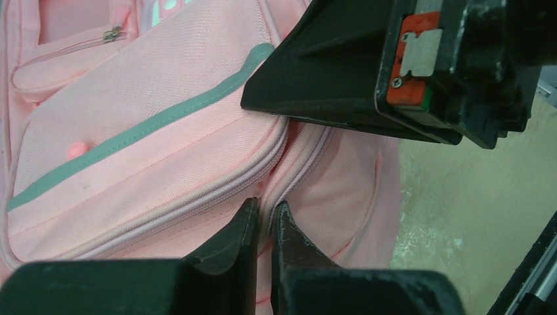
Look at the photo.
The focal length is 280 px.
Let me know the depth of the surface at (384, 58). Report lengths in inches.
approx. 2.6 in
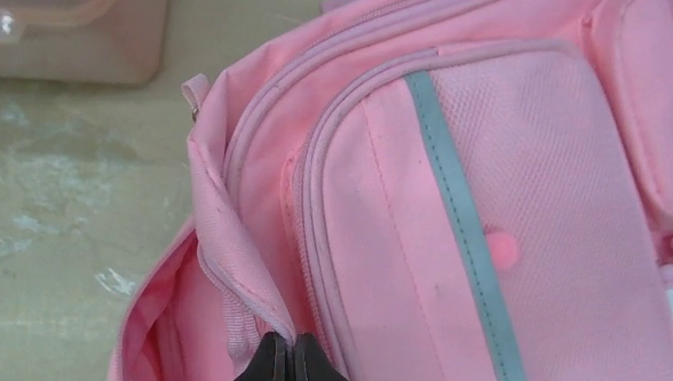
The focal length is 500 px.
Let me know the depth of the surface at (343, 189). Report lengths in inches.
approx. 7.1 in
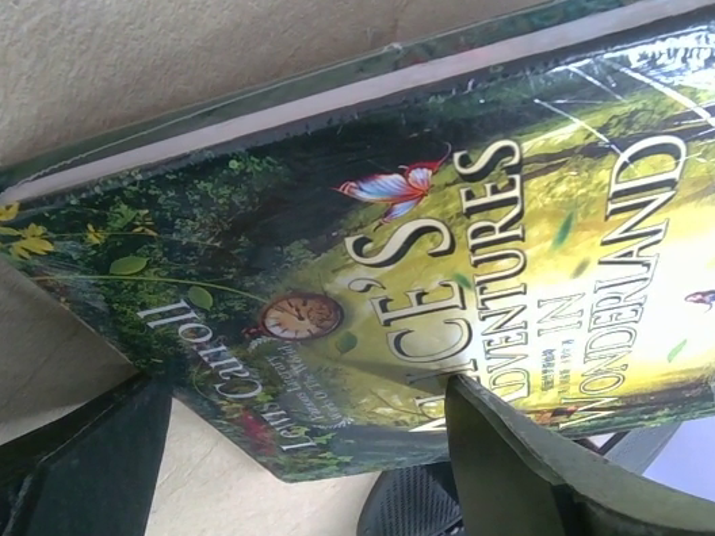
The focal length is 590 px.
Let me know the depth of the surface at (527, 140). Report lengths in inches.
approx. 3.6 in
